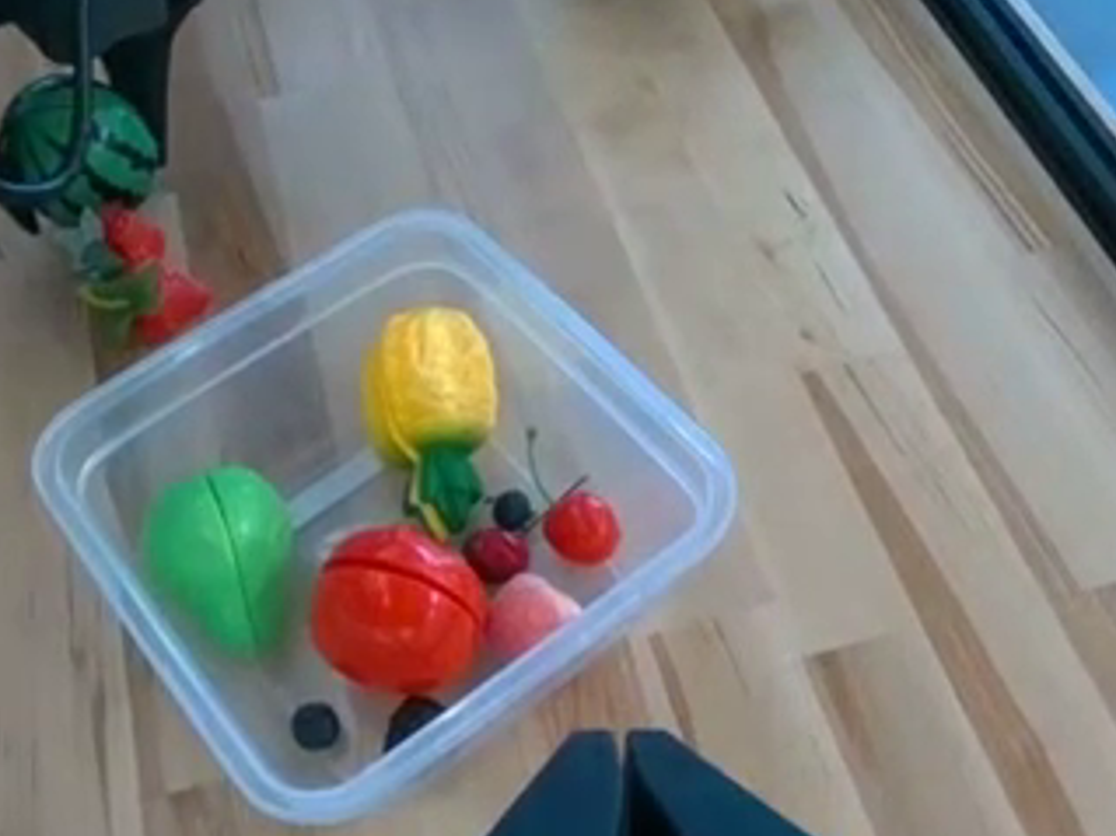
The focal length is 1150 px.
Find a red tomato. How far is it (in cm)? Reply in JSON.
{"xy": [400, 606], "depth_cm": 34.9}
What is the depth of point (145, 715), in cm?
38.5
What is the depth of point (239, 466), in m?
0.43
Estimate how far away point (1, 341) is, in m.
0.46
